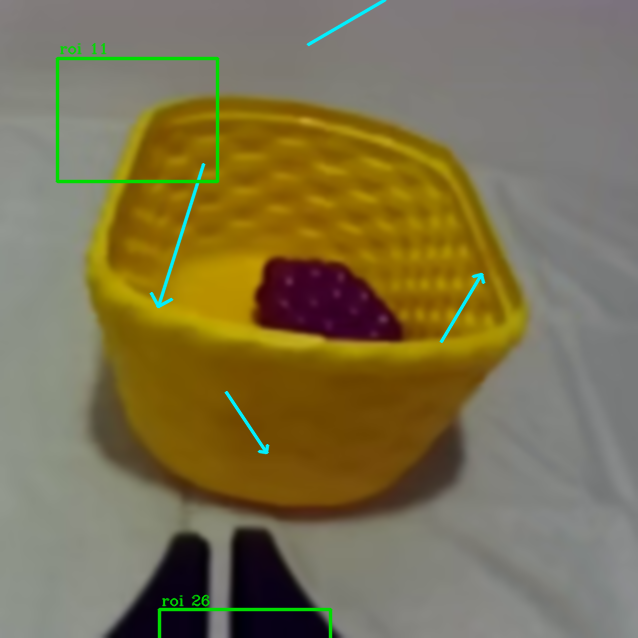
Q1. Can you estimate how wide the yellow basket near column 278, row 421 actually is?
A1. 161 mm

